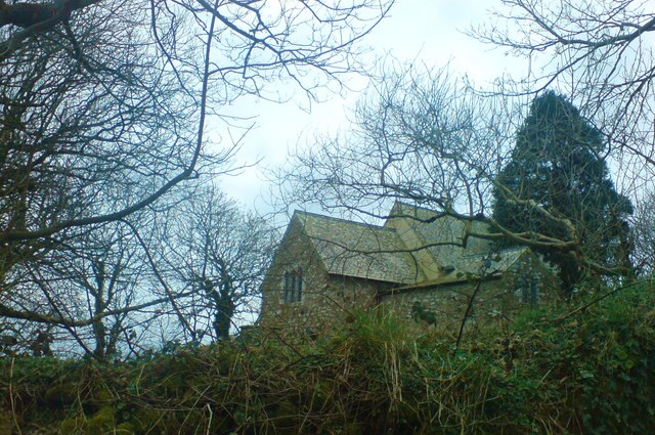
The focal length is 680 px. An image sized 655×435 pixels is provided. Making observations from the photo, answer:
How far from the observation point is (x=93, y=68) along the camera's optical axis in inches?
295

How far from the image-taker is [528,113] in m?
11.9

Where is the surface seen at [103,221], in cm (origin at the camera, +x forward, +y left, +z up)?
(650, 215, -4)

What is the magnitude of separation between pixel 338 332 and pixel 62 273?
3.59m

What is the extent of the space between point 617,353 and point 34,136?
19.9 feet

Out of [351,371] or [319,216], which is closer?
[351,371]

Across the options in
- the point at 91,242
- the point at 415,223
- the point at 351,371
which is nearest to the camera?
the point at 351,371

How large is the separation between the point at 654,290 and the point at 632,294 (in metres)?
0.22

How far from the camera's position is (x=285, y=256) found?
44.9 feet

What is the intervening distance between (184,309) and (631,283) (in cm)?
415

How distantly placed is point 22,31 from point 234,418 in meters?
4.34

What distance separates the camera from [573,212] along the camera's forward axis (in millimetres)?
12266

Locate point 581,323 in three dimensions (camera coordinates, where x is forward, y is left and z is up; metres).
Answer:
(5.87, -2.21, -0.92)

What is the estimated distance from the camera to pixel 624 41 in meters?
7.66

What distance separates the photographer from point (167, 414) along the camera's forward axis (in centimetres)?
455

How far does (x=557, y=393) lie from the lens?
17.2 feet

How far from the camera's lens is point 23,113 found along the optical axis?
23.9 ft

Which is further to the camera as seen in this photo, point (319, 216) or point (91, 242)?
point (319, 216)

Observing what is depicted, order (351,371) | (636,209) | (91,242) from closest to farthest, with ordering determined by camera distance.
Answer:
(351,371)
(91,242)
(636,209)

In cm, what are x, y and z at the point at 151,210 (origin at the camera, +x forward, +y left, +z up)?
(804, 209, 9)

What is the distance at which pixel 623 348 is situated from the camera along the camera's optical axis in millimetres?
5594

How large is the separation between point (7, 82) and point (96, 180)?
1.38 m

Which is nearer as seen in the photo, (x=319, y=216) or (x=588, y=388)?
(x=588, y=388)
